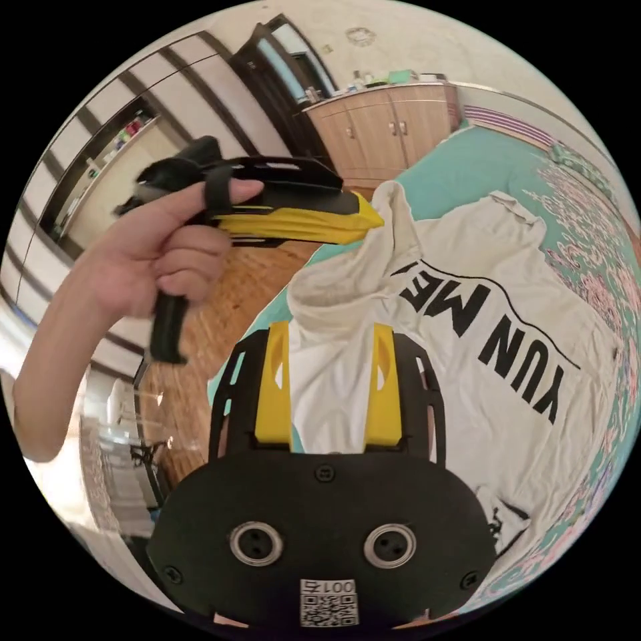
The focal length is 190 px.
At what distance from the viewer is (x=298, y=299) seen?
14.97 inches

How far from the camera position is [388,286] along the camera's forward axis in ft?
0.953

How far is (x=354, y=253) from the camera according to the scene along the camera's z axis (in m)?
0.383

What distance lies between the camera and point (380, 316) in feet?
0.968

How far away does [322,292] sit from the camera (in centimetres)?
37.4

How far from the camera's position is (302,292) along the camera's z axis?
0.387 m

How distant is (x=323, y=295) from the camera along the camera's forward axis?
14.51 inches

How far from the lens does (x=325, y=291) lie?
371 millimetres
